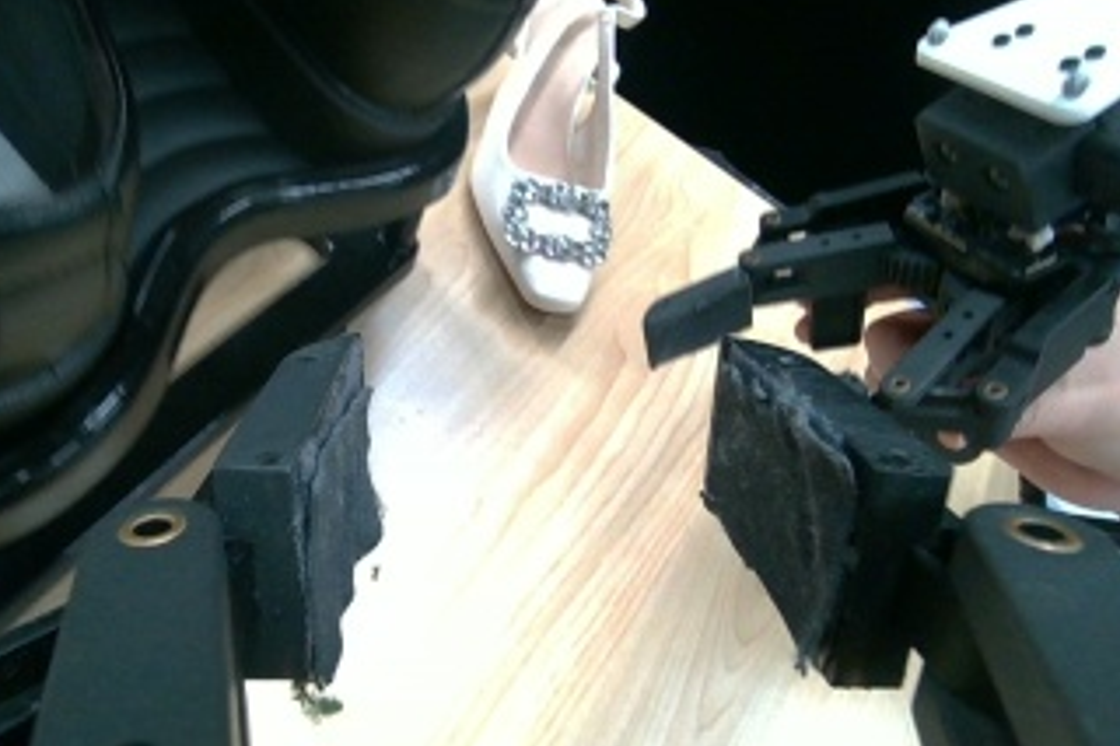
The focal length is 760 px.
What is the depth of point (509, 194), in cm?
39.4
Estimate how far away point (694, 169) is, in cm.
52.7
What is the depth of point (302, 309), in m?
0.347
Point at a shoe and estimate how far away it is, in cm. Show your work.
Position in the image: (544, 148)
Edges: (484, 131), (609, 148)
Size in the image = sqrt((609 - 484)^2 + (148 - 131)^2) = 126 px
Physical size: about 7.2 cm
Depth = focal length * physical size / size in the image = 760 * 7.2 / 126 = 43.4 cm
